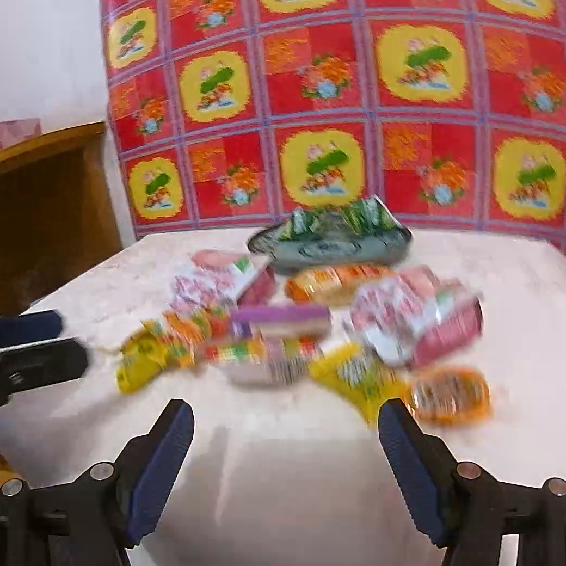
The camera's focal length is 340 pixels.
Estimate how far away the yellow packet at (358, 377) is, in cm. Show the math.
Real size ~ 2.5 cm
Opposite edges: (344, 396), (375, 357)
Size in the image = sqrt((375 - 344)**2 + (396 - 357)**2) = 50 px
Distance = focal length * real size / size in the image = 340 * 2.5 / 50 = 17.0 cm
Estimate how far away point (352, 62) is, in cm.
33.2
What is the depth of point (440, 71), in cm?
30.1
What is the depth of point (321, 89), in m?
0.364
